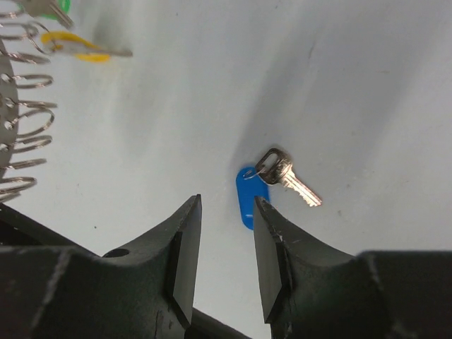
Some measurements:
Compared with the left side of the image, does the right side show less or more of the yellow-tagged key near (66,42)? -> less
With the origin at the blue tag near (250,185) and x increasing to the right in the image, is the yellow-tagged key near (66,42)'s x coordinate positive or negative? -> negative
If detections are sorted by top-left-origin y in descending order, which comes first, the yellow-tagged key near (66,42) or the blue tag near (250,185)? -> the blue tag
